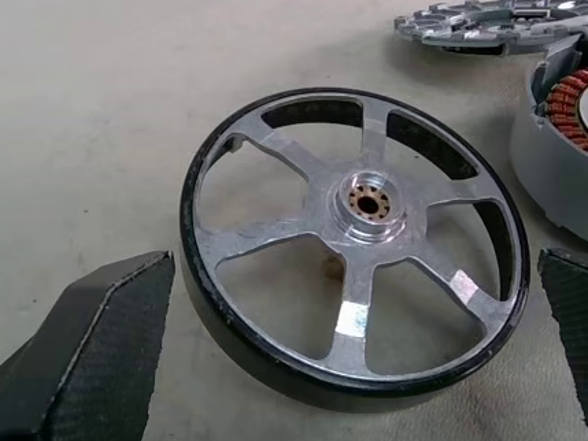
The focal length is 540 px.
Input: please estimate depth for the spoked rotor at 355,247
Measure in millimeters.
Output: Roughly 103mm from the viewpoint.
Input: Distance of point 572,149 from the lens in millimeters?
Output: Somewhere near 135mm.
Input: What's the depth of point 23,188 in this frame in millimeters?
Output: Depth: 174mm.
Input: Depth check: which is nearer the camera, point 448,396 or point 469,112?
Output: The nearer one is point 448,396.
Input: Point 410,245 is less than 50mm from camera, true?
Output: no
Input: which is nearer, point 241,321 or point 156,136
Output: It looks like point 241,321 is nearer.
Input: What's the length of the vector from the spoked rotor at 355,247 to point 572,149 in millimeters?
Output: 71mm
